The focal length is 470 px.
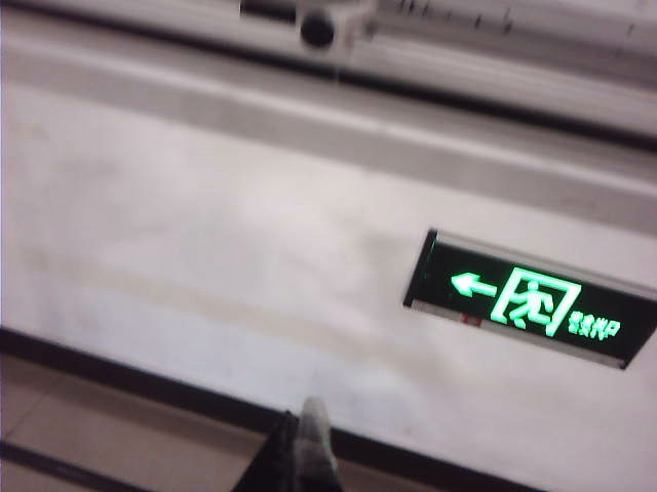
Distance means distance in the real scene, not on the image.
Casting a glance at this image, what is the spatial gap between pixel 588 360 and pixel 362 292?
37.8cm

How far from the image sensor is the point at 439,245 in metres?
0.697

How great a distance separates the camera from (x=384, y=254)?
729mm

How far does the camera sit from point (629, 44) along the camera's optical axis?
266 millimetres

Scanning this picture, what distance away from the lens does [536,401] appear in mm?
828

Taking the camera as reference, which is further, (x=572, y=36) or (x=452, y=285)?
(x=452, y=285)

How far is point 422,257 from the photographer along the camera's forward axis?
71.7 cm

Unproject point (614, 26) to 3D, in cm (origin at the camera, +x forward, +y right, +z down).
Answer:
(26.7, 16.0, -12.6)

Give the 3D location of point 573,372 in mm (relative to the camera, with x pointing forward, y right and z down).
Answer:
(769, 390, 208)

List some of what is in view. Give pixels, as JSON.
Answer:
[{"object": "rail", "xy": [513, 46]}, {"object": "dark skirting strip", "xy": [123, 374]}]

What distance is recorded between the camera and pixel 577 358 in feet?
2.455

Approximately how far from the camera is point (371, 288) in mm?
775

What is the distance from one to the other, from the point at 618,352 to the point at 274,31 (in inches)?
28.68

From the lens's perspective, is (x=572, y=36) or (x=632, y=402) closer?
(x=572, y=36)

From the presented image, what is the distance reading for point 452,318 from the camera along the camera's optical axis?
2.561ft

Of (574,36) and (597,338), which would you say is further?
(597,338)

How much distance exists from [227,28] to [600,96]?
0.198 metres

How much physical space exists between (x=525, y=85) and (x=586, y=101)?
31 mm
